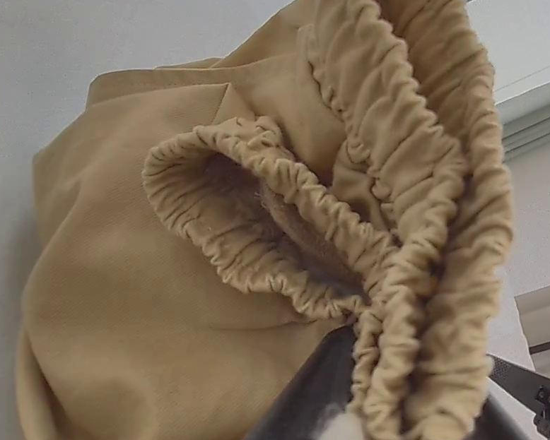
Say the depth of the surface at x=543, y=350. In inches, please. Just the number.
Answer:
74.5
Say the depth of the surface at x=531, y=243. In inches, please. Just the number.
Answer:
63.2
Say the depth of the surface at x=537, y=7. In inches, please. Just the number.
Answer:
41.0
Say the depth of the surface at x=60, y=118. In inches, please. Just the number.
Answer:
7.3
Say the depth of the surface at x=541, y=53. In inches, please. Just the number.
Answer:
49.1
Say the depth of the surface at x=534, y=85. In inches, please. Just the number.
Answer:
55.9
